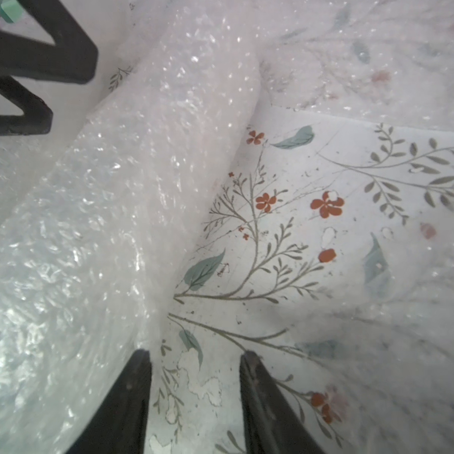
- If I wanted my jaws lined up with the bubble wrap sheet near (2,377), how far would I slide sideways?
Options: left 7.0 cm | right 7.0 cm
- left 7.0 cm
